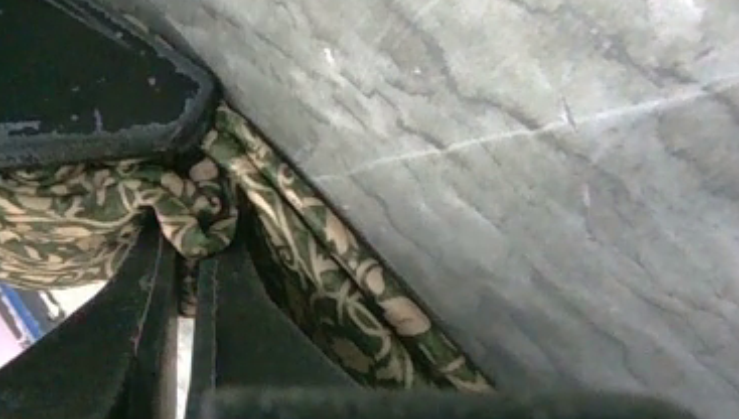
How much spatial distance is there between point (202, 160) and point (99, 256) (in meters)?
0.03

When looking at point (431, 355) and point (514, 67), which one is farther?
point (431, 355)

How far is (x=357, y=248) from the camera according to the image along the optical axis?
12.2 centimetres

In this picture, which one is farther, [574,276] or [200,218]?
[200,218]

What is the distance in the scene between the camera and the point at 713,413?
0.09m

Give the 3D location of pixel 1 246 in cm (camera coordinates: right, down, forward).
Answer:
(-6.1, 0.6, 13.9)

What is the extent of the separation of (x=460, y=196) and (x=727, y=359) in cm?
3.1

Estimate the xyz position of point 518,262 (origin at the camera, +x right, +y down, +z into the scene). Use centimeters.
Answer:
(1.6, 0.6, 10.1)

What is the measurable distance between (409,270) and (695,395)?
1.52 inches

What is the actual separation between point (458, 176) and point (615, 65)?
1.07 inches

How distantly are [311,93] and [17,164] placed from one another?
0.04 metres

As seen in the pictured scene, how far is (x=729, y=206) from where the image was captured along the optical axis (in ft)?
0.25

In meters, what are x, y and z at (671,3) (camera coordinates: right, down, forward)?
(0.022, -0.016, 0.069)

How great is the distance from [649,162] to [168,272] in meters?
0.06

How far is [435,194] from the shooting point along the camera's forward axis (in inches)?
4.12

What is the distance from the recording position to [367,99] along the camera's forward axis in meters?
0.10

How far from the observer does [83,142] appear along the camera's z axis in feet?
0.38

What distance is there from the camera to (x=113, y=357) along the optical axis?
8.4cm

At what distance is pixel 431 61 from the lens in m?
0.09

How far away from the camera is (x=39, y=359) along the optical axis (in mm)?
83
